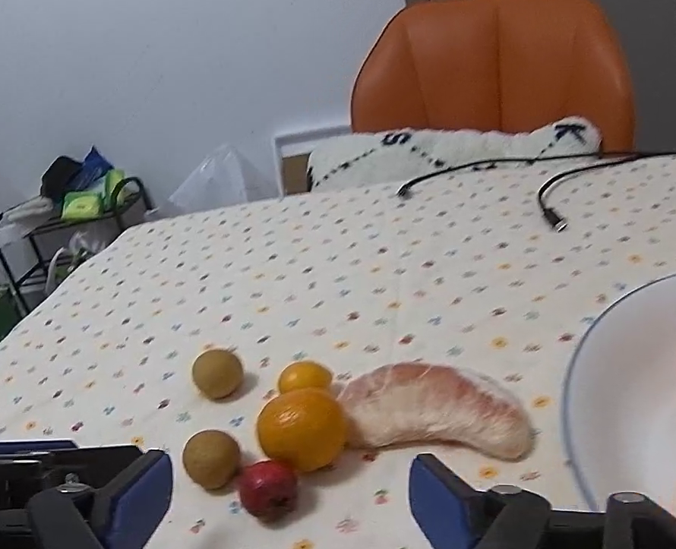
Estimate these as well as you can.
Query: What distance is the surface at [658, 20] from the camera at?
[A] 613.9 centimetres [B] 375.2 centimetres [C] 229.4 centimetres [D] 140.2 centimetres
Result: D
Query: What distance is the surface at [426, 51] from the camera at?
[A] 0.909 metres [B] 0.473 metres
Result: A
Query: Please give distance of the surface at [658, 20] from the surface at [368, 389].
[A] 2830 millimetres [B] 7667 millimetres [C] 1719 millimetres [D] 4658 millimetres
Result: C
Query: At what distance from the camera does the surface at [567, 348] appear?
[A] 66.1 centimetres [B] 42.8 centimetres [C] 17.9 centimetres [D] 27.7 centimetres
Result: D
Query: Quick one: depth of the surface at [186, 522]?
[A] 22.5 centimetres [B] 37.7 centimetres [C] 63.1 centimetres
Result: A
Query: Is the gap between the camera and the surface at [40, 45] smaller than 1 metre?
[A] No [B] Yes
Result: A
